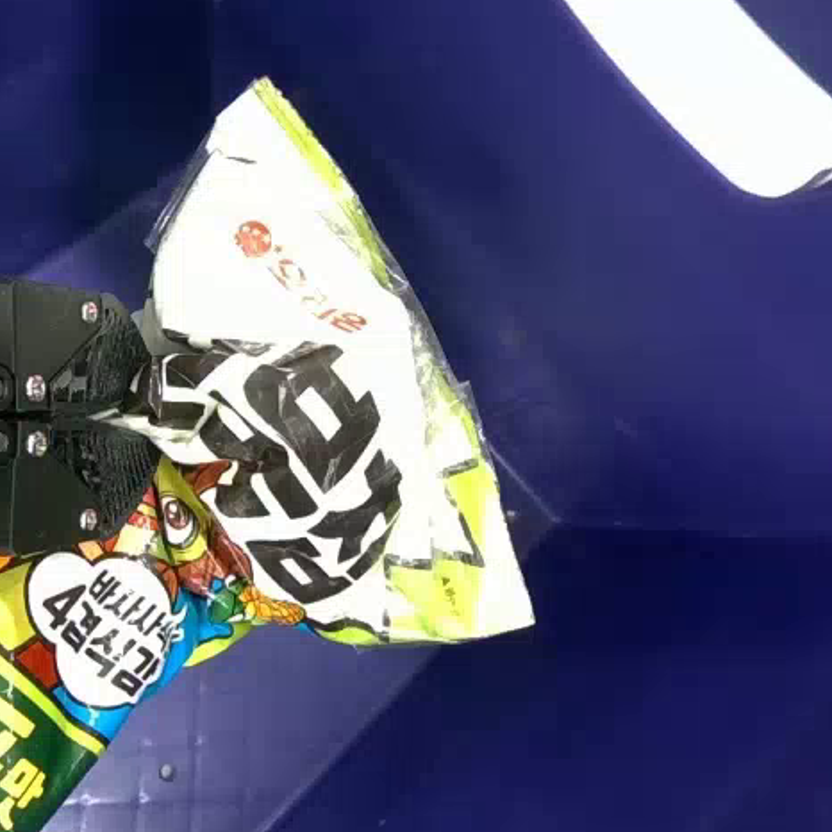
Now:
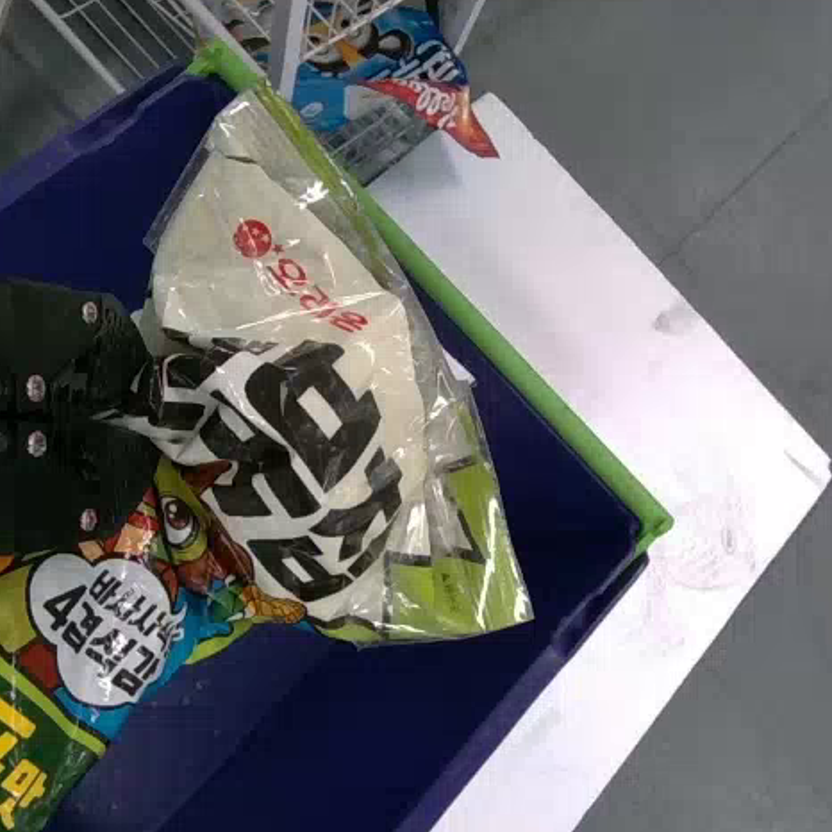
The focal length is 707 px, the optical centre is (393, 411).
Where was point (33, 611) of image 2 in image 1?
[31, 610]
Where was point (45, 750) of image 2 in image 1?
[44, 750]
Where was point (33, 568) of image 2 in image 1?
[31, 566]
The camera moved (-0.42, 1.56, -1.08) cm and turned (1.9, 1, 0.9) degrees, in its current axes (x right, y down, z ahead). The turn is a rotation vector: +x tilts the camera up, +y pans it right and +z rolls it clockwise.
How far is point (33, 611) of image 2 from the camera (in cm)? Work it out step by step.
Same point in image 1: (31, 610)
Lens distortion: small
With the camera's turn undone = (31, 610) rotated by (-1.9, -1, -0.9) degrees = (15, 643)
Shift in y = 643 − 611 = 32 px
Pixels from centre = 643 − 411 = 232 px
Depth = (focal length × move down − pixels from centre × move ahead) ÷ shift = (707 × 1.56 − 232 × (-1.08)) ÷ 32 = (1102.92 − (-250.56)) ÷ 32 = 1353.48 ÷ 32 = 42.3 cm
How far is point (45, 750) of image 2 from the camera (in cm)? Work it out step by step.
Same point in image 1: (44, 750)
Lens distortion: small
With the camera's turn undone = (44, 750) rotated by (-1.9, -1, -0.9) degrees = (28, 788)
Shift in y = 788 − 750 = 38 px
Pixels from centre = 788 − 411 = 377 px
Depth = (focal length × move down − pixels from centre × move ahead) ÷ shift = (707 × 1.56 − 377 × (-1.08)) ÷ 38 = (1102.92 − (-407.16)) ÷ 38 = 1510.08 ÷ 38 = 39.7 cm
